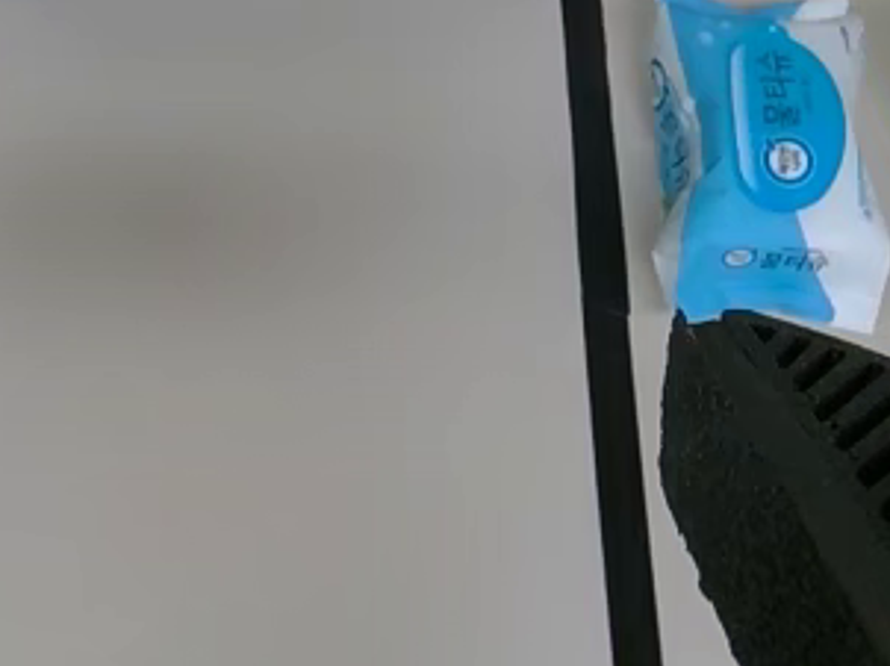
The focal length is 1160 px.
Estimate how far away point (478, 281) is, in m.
0.478
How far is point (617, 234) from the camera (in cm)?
48.9
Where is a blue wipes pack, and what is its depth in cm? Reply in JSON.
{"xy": [776, 228], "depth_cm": 43.7}
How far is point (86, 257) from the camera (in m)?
0.479
